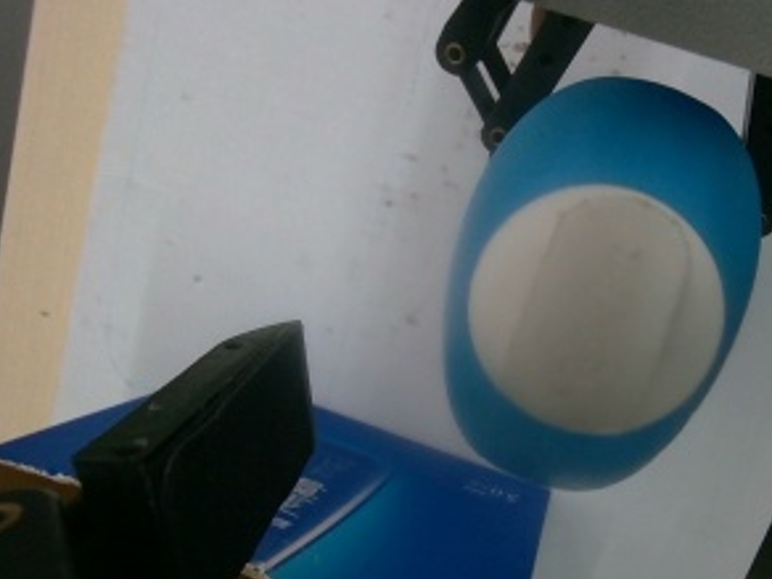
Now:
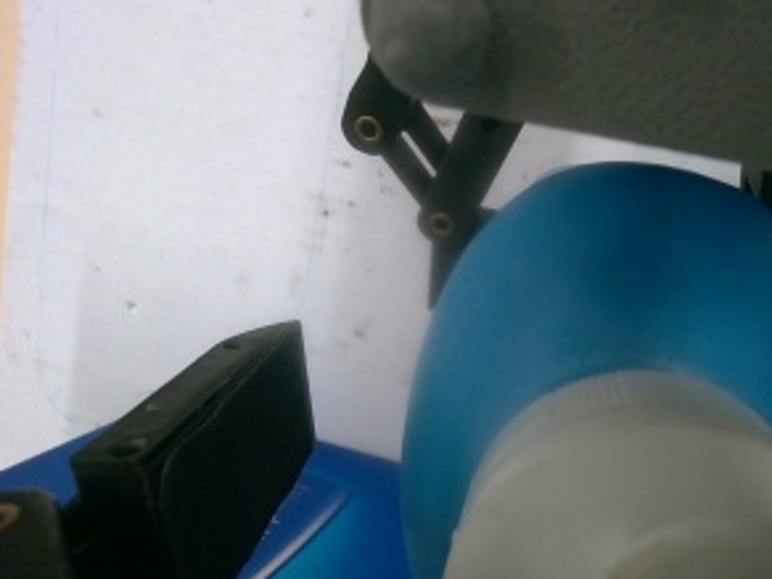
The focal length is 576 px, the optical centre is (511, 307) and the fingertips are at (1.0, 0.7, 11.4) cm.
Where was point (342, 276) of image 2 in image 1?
[398, 264]
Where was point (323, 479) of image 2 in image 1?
[368, 458]
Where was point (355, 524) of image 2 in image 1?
[397, 502]
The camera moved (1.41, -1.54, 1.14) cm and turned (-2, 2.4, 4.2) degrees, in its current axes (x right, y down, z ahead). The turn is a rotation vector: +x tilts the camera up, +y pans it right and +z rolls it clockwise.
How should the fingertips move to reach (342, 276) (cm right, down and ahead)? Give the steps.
In image 1: (398, 264)
Lens distortion: small
Without the rotation = (398, 264) rotated by (2, -2.4, -4.2) degrees = (369, 253)
Disparity in x = 369 - 342 = 27 px
Pixels from centre = 369 - 511 = -142 px
Depth = (focal length * move right - pixels from centre * move ahead) / disparity = (576 * 1.41 - (-142) * 1.14) / 27 = (812.16 - (-161.88)) / 27 = 974.04 / 27 = 36.1 cm
Right of the camera = (x - centre x) * depth / focal length = (342 - 511) * 36.1 / 576 = -10.6 cm
Down from the camera = (y - centre y) * depth / focal length = (276 - 307) * 36.1 / 576 = -1.9 cm
Offset = (right, down, depth) - fingertips = (-10.6, -1.9, 36.1) - (1.0, 0.7, 11.4) = (-11.6, -2.6, 24.7) cm
Between the fingers? no
